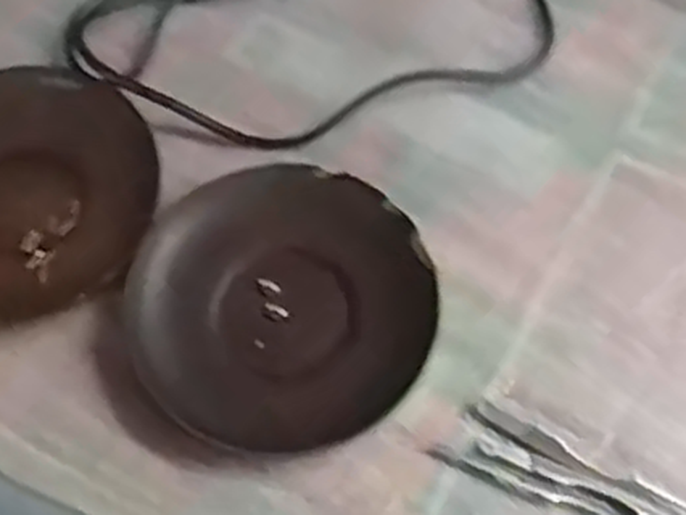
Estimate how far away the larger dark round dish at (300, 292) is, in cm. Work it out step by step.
Edges: (122, 308), (438, 308)
True span ≈ 12.1 cm
Span in pixels = 438 - 122 = 316 px
Focal length ≈ 970 px
Depth = focal length * true span / span in pixels = 970 * 12.1 / 316 = 37.1 cm
